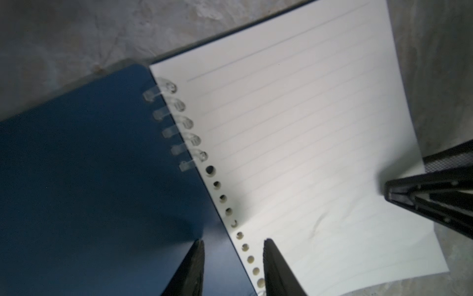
Tell me the along-axis distance from the gripper's tips to the open notebook.
1.5 cm
For alignment with the lined page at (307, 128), what lateral step should the arm take?
Right 5.2 cm
In the wrist camera, up or down from the end effector centerline, how far is the open notebook?
Up 3.2 cm
